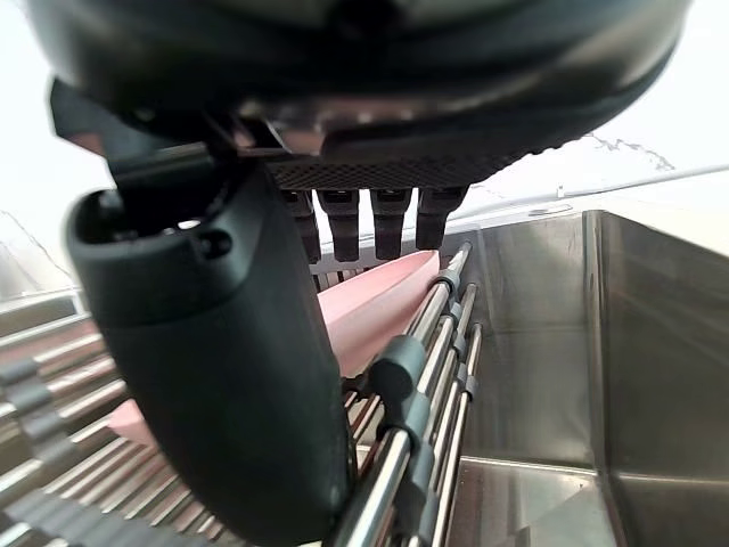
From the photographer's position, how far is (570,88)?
49mm

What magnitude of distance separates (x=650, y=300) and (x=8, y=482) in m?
0.301

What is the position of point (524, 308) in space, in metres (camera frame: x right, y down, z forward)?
(0.108, 0.019, 0.240)

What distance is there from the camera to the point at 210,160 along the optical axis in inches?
2.08

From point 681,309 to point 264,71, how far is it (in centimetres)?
16.9

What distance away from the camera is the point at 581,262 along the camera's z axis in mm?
221

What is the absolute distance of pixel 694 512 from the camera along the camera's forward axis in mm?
160

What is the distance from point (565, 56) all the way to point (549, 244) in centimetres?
20.4

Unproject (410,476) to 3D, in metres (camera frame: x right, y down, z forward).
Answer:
(0.010, 0.049, 0.086)

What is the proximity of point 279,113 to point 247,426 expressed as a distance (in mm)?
50

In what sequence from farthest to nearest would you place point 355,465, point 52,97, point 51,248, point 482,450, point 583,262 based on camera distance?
point 51,248 → point 482,450 → point 583,262 → point 355,465 → point 52,97

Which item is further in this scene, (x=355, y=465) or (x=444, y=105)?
(x=355, y=465)

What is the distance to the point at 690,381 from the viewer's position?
14.5cm

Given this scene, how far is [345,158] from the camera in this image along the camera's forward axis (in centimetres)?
6.5

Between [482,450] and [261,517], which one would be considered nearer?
[261,517]

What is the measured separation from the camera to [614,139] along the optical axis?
0.321 metres

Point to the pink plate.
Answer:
(382,301)

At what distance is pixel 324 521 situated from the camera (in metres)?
0.070
